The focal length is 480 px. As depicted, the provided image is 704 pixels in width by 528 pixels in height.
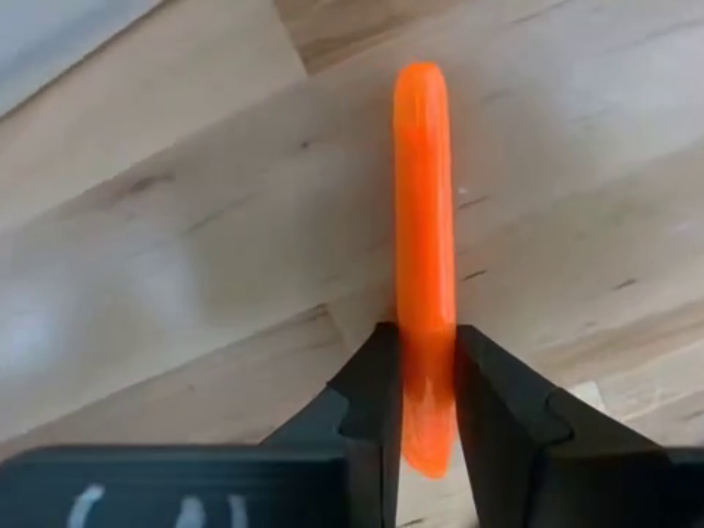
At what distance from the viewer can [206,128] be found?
0.092m

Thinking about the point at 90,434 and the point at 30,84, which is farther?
the point at 90,434

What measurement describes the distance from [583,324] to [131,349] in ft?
0.325

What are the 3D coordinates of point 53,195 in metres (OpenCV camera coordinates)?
(-0.059, -0.014, 0.099)

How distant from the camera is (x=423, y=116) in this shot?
0.084 m

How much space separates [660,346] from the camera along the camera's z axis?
9.8cm

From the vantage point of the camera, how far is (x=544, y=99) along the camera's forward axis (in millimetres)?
85

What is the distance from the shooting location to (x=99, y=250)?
102 millimetres

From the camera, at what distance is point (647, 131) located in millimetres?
85

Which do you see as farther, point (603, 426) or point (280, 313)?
point (280, 313)

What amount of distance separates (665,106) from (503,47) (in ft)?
0.106

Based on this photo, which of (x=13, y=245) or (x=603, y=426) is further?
(x=13, y=245)

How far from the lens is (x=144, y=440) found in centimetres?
11.7

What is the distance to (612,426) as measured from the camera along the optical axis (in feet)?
0.199

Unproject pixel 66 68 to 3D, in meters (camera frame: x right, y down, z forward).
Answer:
(-0.052, -0.036, 0.091)

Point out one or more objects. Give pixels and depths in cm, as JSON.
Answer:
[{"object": "orange marker", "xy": [424, 220], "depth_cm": 8.7}]

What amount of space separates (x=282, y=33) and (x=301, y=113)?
14mm
